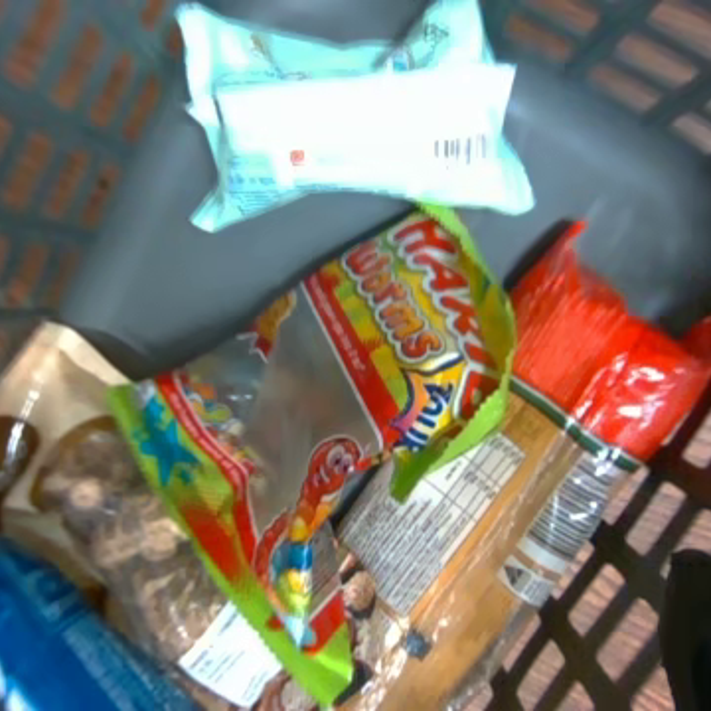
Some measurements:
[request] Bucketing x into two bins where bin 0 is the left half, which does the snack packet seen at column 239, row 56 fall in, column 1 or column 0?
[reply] column 0
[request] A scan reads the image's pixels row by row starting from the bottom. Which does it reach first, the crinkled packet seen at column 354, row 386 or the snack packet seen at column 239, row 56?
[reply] the crinkled packet
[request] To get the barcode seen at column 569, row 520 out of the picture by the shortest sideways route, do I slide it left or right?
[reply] right
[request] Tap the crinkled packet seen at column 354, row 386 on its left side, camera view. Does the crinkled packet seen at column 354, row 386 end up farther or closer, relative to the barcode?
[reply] closer
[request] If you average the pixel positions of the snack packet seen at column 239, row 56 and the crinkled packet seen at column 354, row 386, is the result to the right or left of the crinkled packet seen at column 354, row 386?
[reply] left
